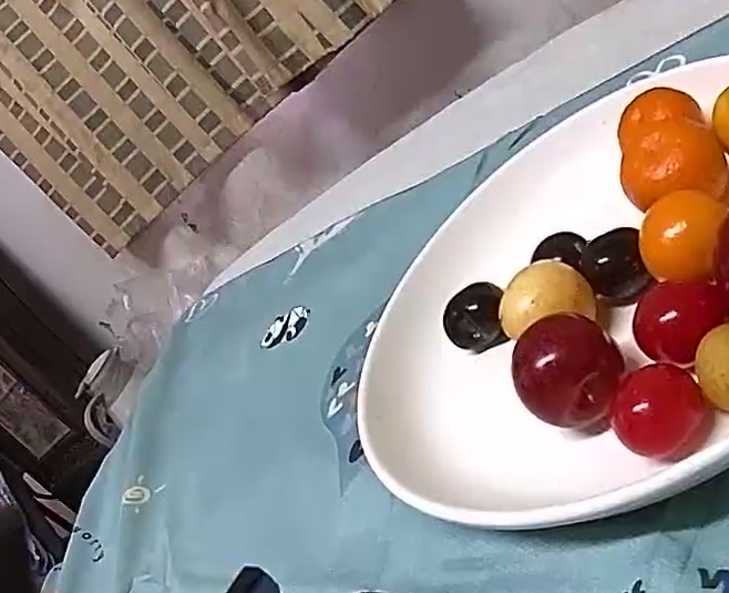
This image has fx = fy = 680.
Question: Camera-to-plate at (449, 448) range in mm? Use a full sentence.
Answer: From the lens, the plate at (449, 448) is about 272 millimetres away.

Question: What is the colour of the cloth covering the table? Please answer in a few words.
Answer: Blue-green

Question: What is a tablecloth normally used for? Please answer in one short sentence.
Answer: It is normally used to cover and protect the surface of a table.

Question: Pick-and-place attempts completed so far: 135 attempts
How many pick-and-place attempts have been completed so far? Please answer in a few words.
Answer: 135 attempts

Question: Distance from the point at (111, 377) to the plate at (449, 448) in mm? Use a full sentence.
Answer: The distance from the plate at (449, 448) to the point at (111, 377) is 1015 millimetres.

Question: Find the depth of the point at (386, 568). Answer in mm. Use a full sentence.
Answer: Relative to the camera, the point at (386, 568) sits at a depth of 263 millimetres.

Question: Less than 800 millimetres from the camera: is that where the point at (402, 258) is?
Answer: yes

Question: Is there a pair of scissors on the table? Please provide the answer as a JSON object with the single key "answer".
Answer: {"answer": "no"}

